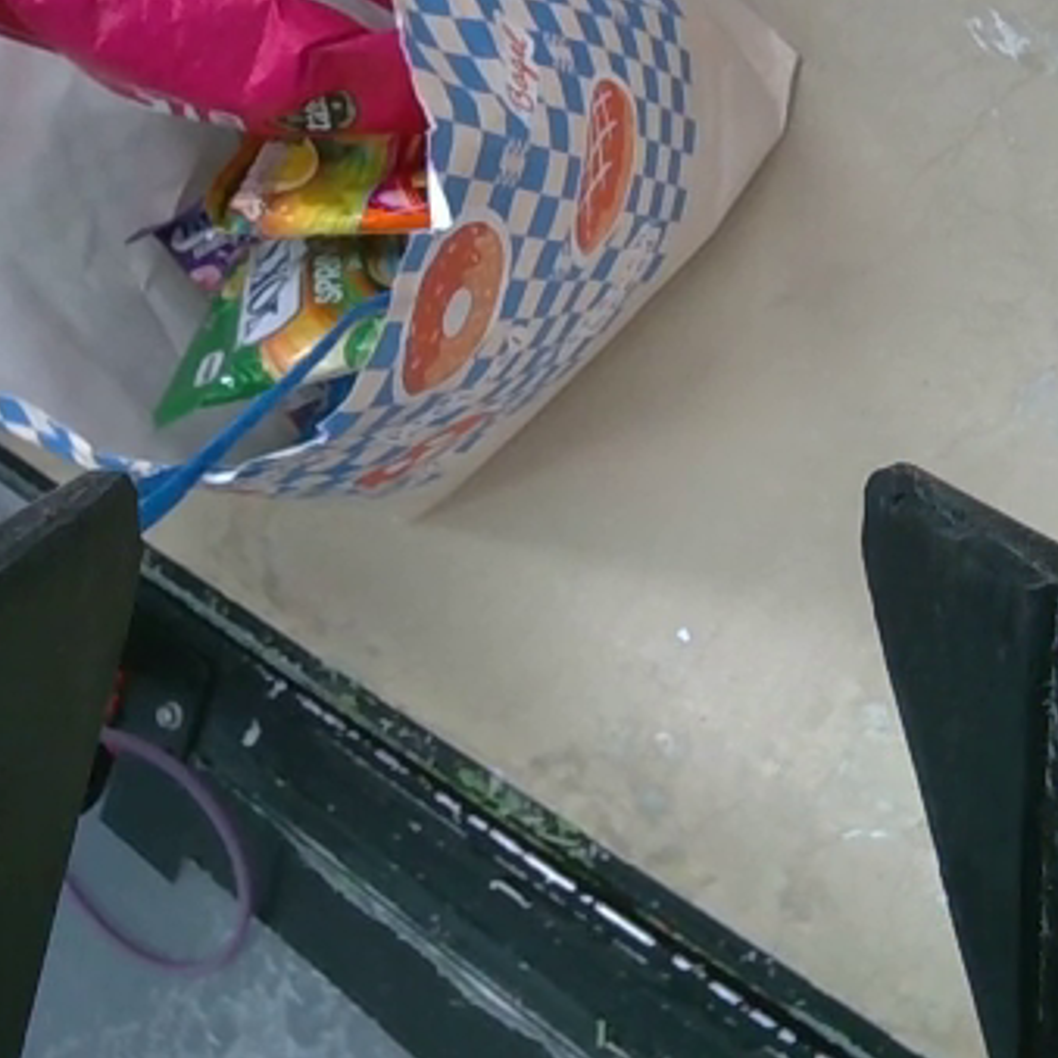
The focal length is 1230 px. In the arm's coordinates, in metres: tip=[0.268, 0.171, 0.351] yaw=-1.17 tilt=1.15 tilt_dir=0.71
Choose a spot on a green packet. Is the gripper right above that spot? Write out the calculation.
Green packet: pixel (282, 301)
Spot straight below the gripper: (1051, 527)
Error right in the image ≈ -0.234 m
Error up in the image ≈ 0.085 m
Image right, in the arm's axes = (cos(yaw), sin(yaw)) = (cos(-1.17), sin(-1.17)) = (0.390, -0.921)
Image up, in the arm's axes = (-sin(yaw), cos(yaw)) = (0.921, 0.390)
Move = error right · image right + error up · image up = -0.234 · (0.390, -0.921) + 0.085 · (0.921, 0.390) = (-0.013, 0.249) m
Goal = tip + move = (0.268, 0.171) + (-0.013, 0.249) = (0.255, 0.420) m
Distance to move = √((-0.013)² + 0.249²) = 0.249 m
Lined up (within 0.02 m)? 0.249 ≥ 0.02, so no
